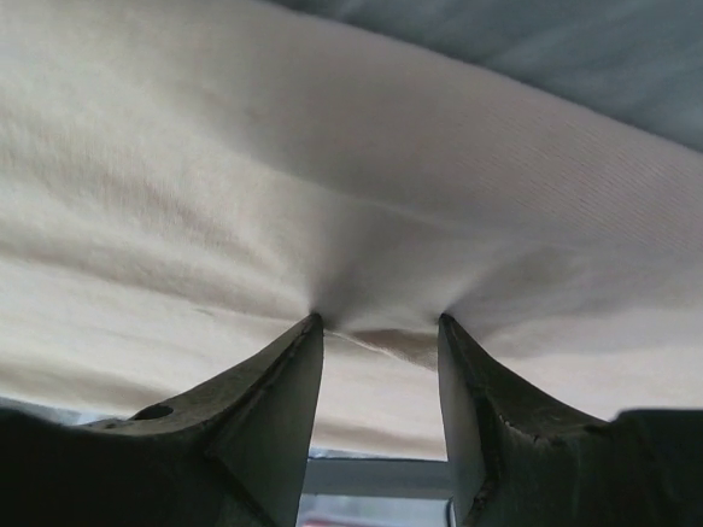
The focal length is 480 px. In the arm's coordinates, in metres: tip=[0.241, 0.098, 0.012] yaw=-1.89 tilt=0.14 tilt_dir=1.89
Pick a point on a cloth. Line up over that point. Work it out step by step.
Cloth: pixel (229, 167)
Where the gripper would land: (381, 310)
Offset right in the picture ≈ -0.034 m
Offset up in the picture ≈ 0.056 m
Picture right, in the arm's axes = (cos(yaw), sin(yaw)) = (cos(-1.89), sin(-1.89)) = (-0.314, -0.949)
Picture up, in the arm's axes = (-sin(yaw), cos(yaw)) = (0.949, -0.314)
Move = offset right × picture right + offset up × picture up = -0.034 × (-0.314, -0.949) + 0.056 × (0.949, -0.314) = (0.064, 0.015) m
Goal = tip + move = (0.241, 0.098) + (0.064, 0.015) = (0.305, 0.113) m
Distance to move = √(0.064² + 0.015²) = 0.066 m
Lined up already (within 0.02 m)? 0.066 ≥ 0.02, so no
